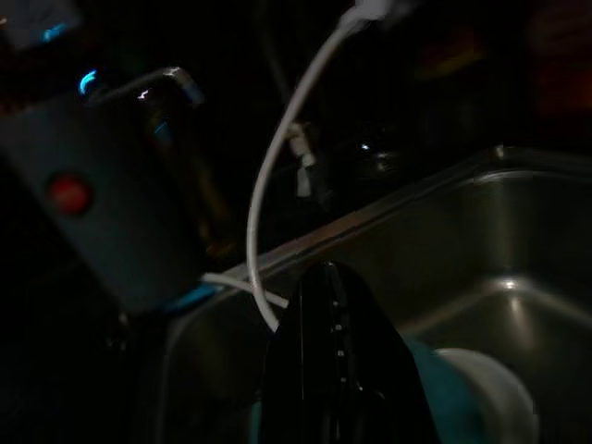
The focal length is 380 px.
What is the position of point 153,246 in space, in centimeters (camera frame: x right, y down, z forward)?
(-16.6, 3.7, 43.0)

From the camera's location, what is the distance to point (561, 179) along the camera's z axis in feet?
1.41

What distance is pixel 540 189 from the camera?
1.488 ft

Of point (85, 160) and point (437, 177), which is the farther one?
point (437, 177)

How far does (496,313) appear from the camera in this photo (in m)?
0.51

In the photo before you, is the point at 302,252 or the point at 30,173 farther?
the point at 302,252

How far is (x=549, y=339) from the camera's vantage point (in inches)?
17.95

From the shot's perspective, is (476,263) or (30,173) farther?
(476,263)

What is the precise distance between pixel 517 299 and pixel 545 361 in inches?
3.51

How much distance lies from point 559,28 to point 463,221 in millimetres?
268

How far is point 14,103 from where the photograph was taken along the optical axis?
358 mm

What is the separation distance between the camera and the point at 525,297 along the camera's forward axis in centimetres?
50.1

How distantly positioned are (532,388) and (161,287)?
44.7cm

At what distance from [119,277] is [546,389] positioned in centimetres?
50.1

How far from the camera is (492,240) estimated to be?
51.3 cm

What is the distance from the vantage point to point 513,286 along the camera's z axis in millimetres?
516

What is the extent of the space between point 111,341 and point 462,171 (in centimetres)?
49.1

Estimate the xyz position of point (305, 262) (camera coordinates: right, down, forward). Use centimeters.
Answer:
(1.2, 6.1, 47.6)

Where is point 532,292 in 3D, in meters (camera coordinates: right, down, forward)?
(0.319, 0.106, 0.498)

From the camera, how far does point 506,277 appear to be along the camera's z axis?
0.52 m

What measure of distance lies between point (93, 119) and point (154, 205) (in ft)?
0.36
